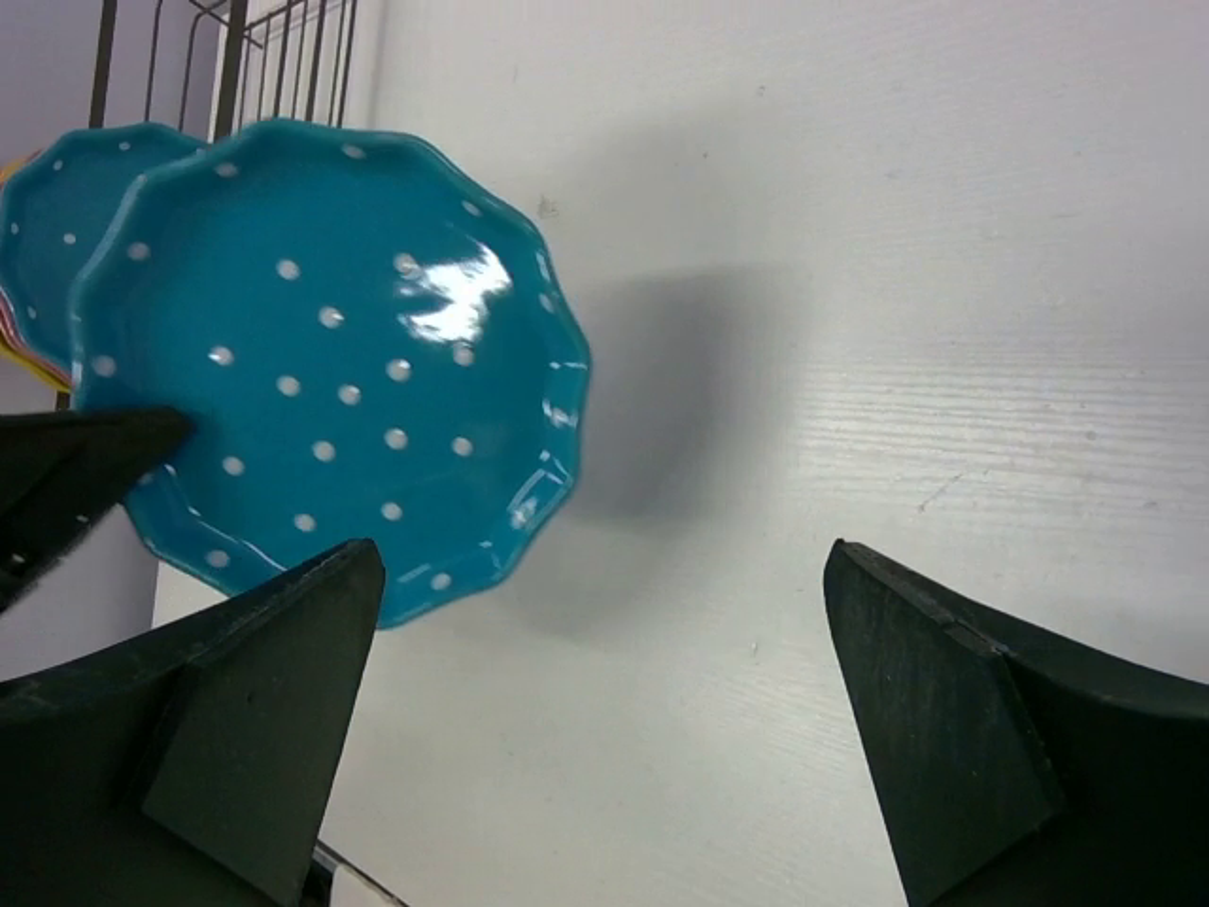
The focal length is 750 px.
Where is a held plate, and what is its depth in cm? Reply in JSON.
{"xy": [331, 359], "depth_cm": 28.6}
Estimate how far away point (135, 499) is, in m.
0.28
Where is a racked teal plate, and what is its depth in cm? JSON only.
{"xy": [57, 189], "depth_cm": 48.6}
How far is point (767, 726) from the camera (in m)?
0.33
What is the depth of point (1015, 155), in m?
0.28
